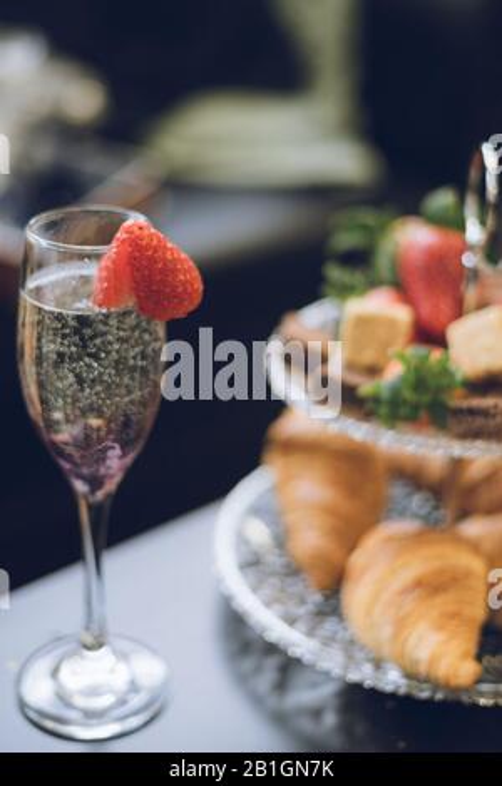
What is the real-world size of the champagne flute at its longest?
0.196 m

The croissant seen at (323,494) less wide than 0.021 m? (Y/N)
N

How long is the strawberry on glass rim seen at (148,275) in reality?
0.038 m

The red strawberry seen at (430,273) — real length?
0.053 m

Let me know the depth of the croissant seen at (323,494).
0.879 m

